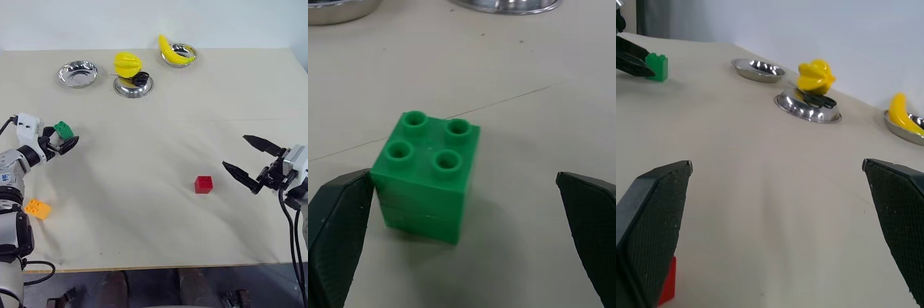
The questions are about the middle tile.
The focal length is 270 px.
est. length of the green cube seen at (x=425, y=174) - 0.050 m
range to the green cube seen at (x=425, y=174) - 0.093 m
true width of the green cube seen at (x=425, y=174) - 0.034 m
